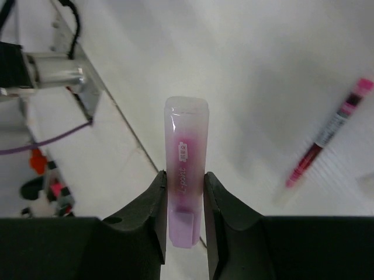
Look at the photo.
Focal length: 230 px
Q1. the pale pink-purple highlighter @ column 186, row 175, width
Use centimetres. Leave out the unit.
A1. 2.2

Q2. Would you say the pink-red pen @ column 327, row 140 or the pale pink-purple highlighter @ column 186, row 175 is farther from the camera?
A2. pink-red pen

